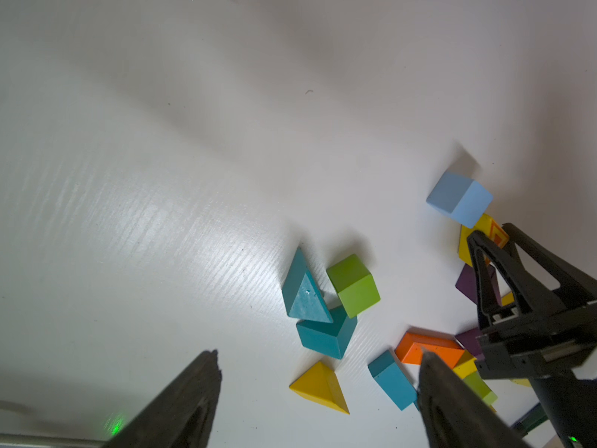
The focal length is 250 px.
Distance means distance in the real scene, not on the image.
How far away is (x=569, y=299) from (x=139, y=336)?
31.2 cm

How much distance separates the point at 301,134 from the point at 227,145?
4.8 centimetres

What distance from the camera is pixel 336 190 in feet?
0.62

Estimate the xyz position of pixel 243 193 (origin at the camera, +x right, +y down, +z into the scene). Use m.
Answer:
(-0.037, -0.020, 0.174)

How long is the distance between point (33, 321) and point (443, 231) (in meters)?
0.32

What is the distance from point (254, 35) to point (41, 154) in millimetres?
128

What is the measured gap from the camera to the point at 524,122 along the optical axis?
0.663 feet

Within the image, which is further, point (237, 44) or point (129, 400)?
point (129, 400)

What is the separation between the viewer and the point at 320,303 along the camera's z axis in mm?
187

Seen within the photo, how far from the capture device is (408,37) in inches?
6.24

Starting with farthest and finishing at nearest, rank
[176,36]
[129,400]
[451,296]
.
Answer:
[451,296] > [129,400] > [176,36]

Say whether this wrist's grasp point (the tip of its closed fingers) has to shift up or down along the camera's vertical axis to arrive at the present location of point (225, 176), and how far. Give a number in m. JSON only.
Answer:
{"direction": "up", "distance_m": 0.079}

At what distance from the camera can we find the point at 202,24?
0.448 feet

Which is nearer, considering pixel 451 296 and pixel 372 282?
pixel 372 282

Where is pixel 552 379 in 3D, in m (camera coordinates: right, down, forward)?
(0.170, 0.097, 0.153)

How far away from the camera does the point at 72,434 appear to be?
21.6 cm

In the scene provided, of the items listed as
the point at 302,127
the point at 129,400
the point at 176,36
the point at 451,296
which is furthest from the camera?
the point at 451,296

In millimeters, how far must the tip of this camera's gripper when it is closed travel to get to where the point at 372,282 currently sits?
108

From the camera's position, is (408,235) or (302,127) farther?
(408,235)

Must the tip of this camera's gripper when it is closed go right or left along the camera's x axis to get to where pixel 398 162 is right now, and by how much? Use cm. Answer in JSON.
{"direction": "right", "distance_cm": 7.1}

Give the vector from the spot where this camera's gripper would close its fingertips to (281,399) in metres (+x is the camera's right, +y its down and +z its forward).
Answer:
(-0.024, 0.119, 0.166)

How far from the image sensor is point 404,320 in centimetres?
26.0

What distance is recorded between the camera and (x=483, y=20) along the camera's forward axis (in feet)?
0.54

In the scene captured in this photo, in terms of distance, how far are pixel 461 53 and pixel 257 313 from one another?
0.24 m

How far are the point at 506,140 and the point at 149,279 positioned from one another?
30.5 centimetres

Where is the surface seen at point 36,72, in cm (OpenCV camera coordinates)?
(-12.5, -6.8, 13.2)

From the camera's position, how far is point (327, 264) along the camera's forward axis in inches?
8.32
